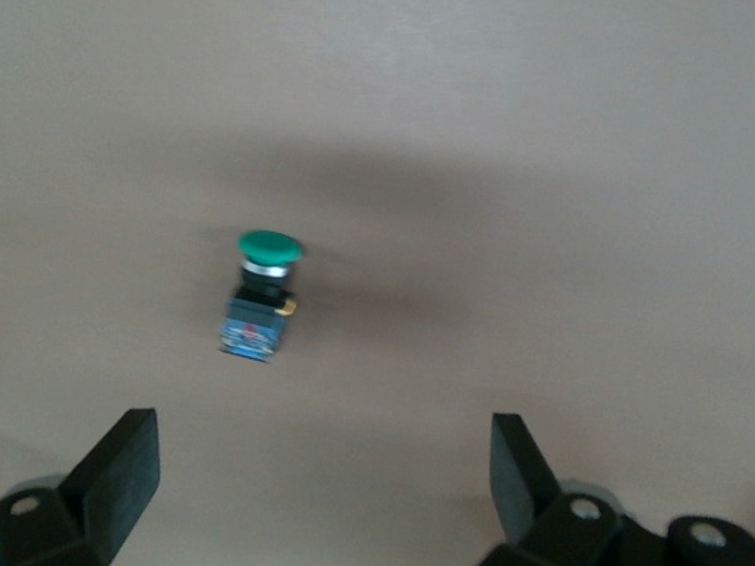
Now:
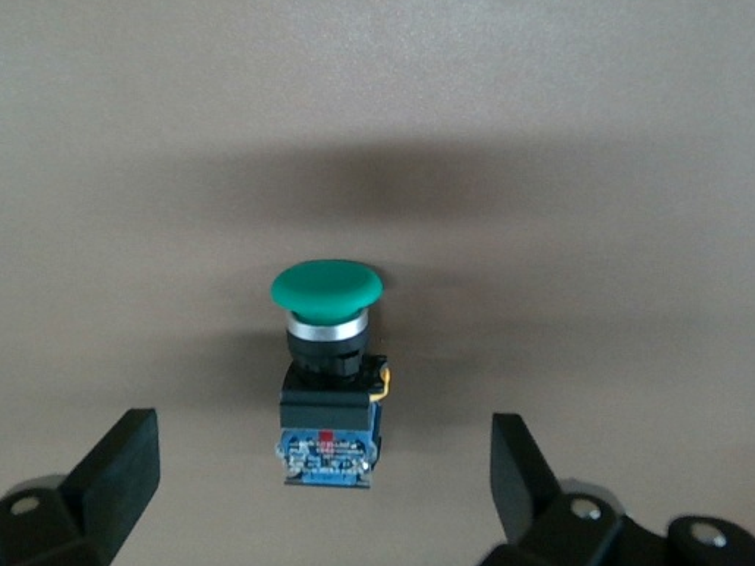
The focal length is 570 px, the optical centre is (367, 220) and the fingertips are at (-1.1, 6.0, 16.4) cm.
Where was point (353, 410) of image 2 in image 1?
[268, 316]
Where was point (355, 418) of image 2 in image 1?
[268, 321]
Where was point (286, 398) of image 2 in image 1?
[233, 302]
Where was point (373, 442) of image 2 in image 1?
[276, 337]
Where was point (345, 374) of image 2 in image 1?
[268, 295]
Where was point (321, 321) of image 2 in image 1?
[262, 263]
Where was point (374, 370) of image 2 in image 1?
[286, 298]
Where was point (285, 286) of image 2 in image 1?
[247, 240]
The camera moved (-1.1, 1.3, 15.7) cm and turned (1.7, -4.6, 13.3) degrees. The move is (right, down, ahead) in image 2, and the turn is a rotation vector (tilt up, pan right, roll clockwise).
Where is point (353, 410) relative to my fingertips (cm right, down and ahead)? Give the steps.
In image 1: (268, 316)
Lens distortion: small
With the camera's turn undone = (268, 316) rotated by (-1.7, 4.6, -13.3) degrees = (340, 347)
Parallax in y = 347 - 410 = -63 px
Pixels from centre = 347 - 220 = 127 px
Depth = (focal length * move down - pixels from centre * move ahead) / parallax = (570 * 1.3 - 127 * 15.7) / (-63) = (741 - 1993.9) / (-63) = -1252.9 / (-63) = 19.9 cm
Right of the camera = (x - centre x) * depth / focal length = (353 - 367) * 19.9 / 570 = -0.5 cm
Down from the camera = (y - centre y) * depth / focal length = (410 - 220) * 19.9 / 570 = 6.6 cm
Offset = (right, down, depth) - fingertips = (-0.5, 6.6, 19.9) - (-1.1, 6.0, 16.4) = (0.6, 0.6, 3.5) cm
Is that point where the fingertips would close? no
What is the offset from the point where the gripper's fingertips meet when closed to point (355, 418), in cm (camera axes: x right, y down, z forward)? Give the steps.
In image 1: (268, 321)
Lens distortion: small
With the camera's turn undone = (268, 321) rotated by (-1.7, 4.6, -13.3) degrees = (341, 352)
Parallax in y = 352 - 418 = -66 px
Pixels from centre = 352 - 220 = 132 px
Depth = (focal length * move down - pixels from centre * move ahead) / parallax = (570 * 1.3 - 132 * 15.7) / (-66) = (741 - 2072.4) / (-66) = -1331.4 / (-66) = 20.2 cm
Right of the camera = (x - centre x) * depth / focal length = (355 - 367) * 20.2 / 570 = -0.4 cm
Down from the camera = (y - centre y) * depth / focal length = (418 - 220) * 20.2 / 570 = 7.0 cm
Offset = (right, down, depth) - fingertips = (-0.4, 7.0, 20.2) - (-1.1, 6.0, 16.4) = (0.7, 1.0, 3.8) cm
Is that point where the fingertips would close? no
